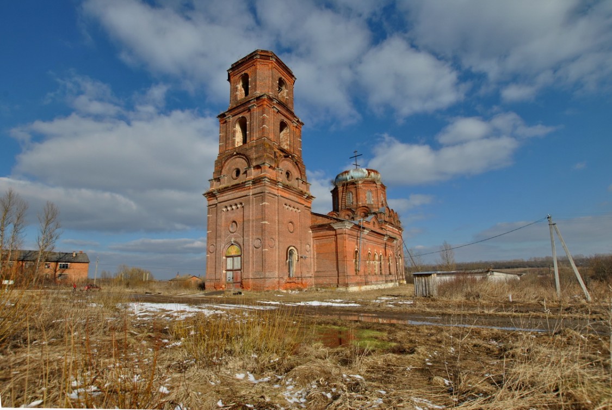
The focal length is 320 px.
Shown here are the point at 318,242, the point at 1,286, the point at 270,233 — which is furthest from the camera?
the point at 318,242

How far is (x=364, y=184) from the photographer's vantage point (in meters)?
43.5

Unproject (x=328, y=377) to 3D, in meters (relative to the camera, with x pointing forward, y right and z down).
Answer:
(4.31, 0.31, 2.32)

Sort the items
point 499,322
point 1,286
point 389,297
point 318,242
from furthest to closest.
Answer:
point 318,242, point 389,297, point 499,322, point 1,286

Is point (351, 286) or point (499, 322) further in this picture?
point (351, 286)

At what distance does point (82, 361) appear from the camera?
3693 millimetres

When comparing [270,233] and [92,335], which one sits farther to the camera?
[270,233]

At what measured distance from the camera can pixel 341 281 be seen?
2791 cm

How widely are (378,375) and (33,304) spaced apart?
6160 mm

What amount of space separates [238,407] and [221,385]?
0.66 meters

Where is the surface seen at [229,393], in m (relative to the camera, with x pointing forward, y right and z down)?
(3.83, -0.92, 2.26)

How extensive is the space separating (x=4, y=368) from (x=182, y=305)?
378 inches

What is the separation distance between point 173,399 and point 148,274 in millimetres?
45647

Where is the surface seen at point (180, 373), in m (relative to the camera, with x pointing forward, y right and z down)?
(4.35, -1.70, 2.29)

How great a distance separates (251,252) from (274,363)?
1992cm

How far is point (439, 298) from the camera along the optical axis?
17.1 metres

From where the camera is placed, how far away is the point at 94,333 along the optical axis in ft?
19.2

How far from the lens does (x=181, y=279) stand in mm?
48094

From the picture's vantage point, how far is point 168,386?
3.80 metres

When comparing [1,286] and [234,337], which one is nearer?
[1,286]

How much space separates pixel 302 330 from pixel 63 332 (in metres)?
4.96

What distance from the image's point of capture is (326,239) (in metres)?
29.4

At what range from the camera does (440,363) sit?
204 inches
